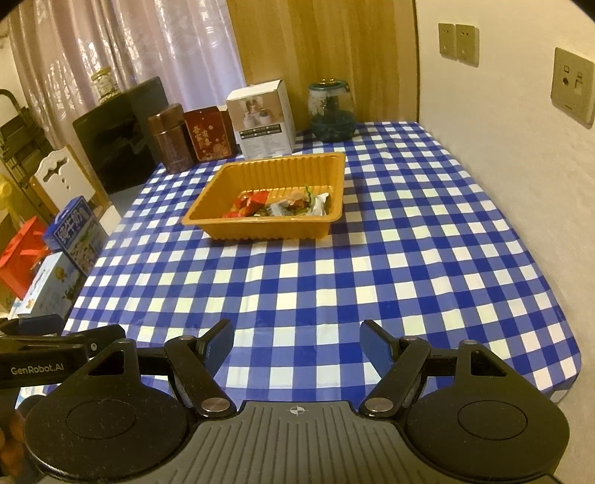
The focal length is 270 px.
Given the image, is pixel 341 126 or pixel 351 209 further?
pixel 341 126

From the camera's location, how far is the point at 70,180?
1.143 m

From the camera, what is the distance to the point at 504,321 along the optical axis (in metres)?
0.290

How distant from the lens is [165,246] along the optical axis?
51.7 centimetres

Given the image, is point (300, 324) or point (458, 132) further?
point (458, 132)

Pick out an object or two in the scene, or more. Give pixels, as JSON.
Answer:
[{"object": "orange plastic tray", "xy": [208, 220]}]

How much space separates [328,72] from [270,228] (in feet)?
1.752

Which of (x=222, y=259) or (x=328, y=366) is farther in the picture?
(x=222, y=259)

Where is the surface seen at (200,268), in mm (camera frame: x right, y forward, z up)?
(-165, 460, -19)

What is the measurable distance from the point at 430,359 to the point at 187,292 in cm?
41.2

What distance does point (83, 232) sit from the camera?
0.848 m

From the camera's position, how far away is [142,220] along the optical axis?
1.983ft

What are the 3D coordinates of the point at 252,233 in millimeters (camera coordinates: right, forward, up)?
(-76, 470, 42)

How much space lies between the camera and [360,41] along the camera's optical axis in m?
0.582

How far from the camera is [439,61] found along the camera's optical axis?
0.501m

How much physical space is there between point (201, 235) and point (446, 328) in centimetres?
45.0

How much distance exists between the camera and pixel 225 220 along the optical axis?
1.422 ft

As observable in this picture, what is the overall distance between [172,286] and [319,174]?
35.6 cm
